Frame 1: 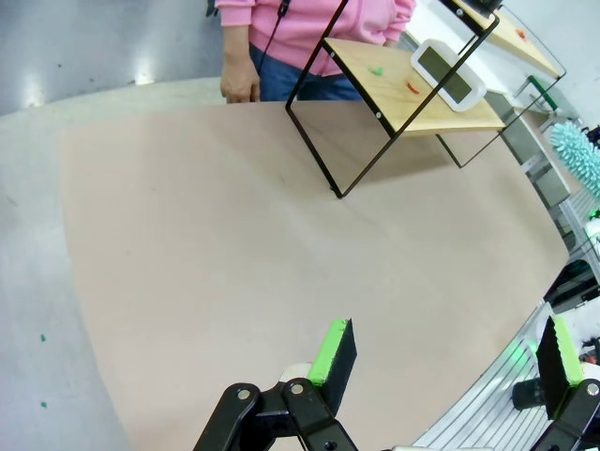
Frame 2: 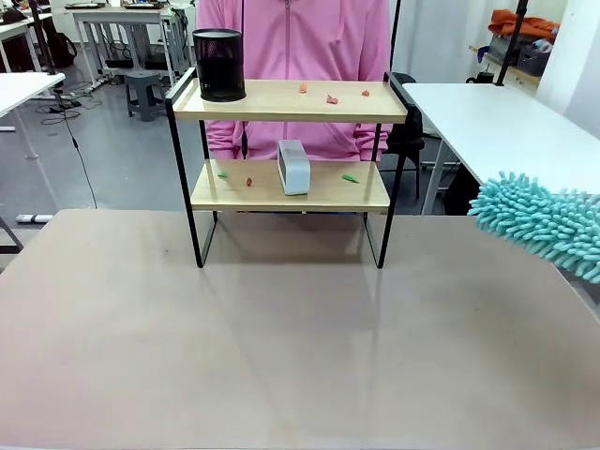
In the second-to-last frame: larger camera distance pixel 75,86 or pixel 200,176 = Pixel 75,86.
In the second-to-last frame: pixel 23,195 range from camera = 1013 mm.
